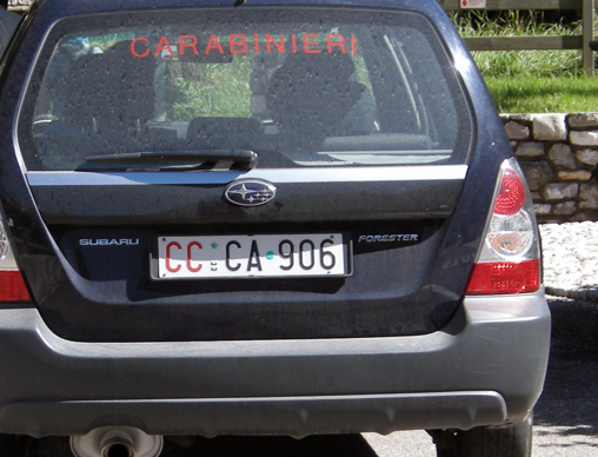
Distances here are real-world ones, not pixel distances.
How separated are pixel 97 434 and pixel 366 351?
801 millimetres

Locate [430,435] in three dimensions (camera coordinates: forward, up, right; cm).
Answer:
(536, -77, 49)

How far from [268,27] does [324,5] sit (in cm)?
19

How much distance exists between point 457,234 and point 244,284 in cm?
63

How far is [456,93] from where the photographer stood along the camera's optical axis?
13.8 ft

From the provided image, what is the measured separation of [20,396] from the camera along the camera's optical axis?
12.8 feet

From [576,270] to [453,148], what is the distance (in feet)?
17.4

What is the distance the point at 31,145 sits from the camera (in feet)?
13.2

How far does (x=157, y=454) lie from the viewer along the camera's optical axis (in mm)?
4085

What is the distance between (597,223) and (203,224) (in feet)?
24.7

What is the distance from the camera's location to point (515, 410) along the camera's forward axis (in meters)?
4.12

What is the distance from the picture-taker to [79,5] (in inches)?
166

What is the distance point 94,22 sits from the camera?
13.7 feet

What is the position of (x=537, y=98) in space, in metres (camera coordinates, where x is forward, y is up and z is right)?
(12.95, 1.19, 2.17)

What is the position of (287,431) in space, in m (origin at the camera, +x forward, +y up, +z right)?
(3.99, -0.57, -0.03)

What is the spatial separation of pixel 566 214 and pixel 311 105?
7.24 m

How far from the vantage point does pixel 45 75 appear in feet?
13.5

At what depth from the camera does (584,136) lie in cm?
1096
